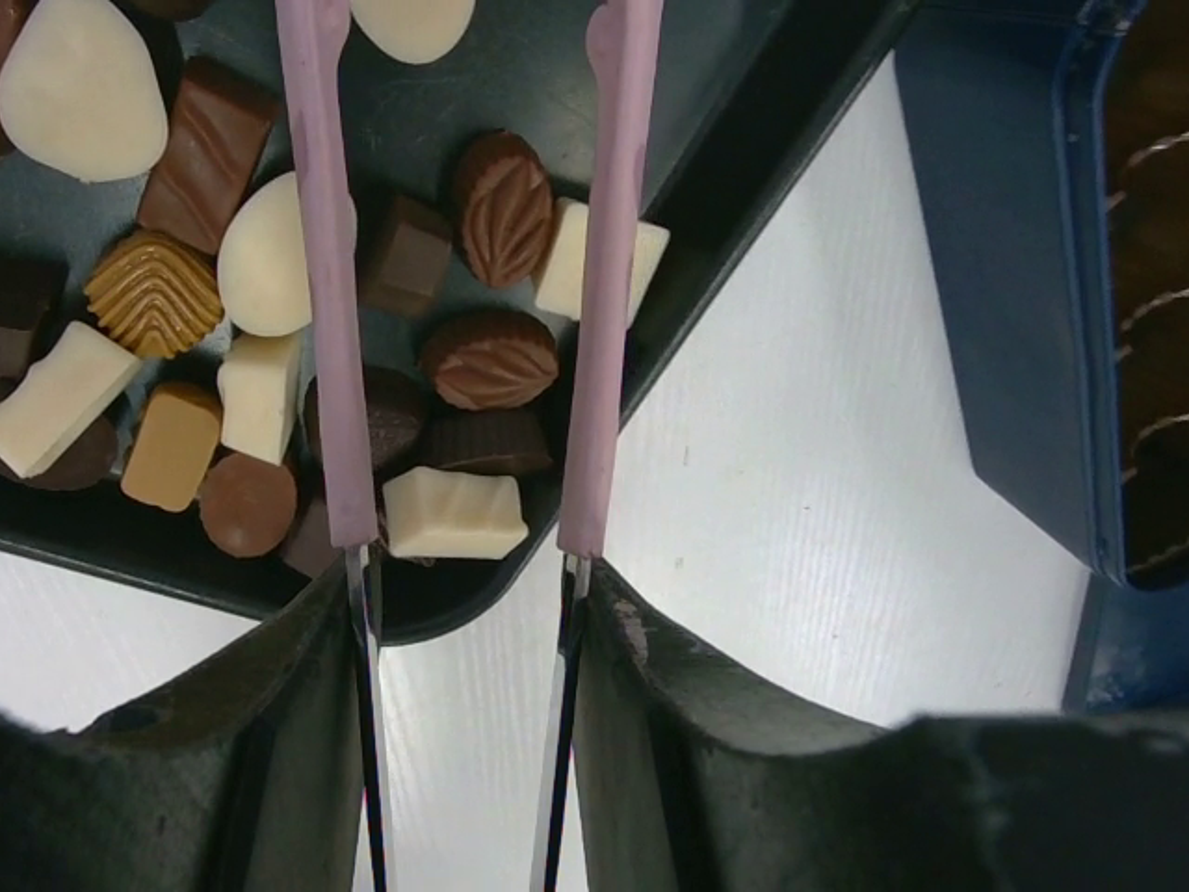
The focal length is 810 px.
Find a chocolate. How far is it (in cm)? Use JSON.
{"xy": [223, 110], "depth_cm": 16.2}
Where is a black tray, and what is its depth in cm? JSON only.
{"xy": [766, 64], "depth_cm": 18.7}
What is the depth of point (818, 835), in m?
0.045
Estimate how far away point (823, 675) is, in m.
0.323
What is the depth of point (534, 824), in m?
0.346
